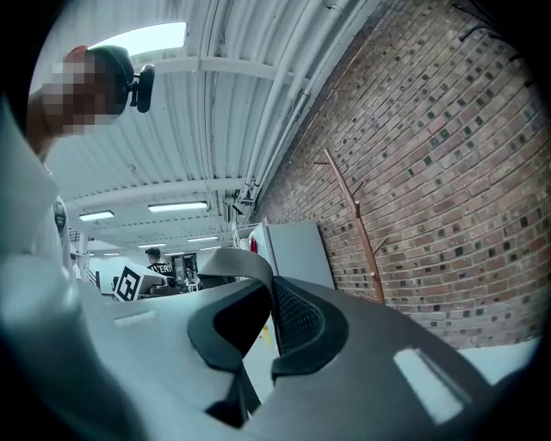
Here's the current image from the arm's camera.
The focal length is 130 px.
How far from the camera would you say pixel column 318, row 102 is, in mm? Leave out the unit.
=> 982
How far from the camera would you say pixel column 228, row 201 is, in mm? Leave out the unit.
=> 3085
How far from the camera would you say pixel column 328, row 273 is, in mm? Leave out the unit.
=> 1043
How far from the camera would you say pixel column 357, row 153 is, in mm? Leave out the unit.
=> 772
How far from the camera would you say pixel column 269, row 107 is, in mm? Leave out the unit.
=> 1007
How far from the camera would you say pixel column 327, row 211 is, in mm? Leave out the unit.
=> 1125
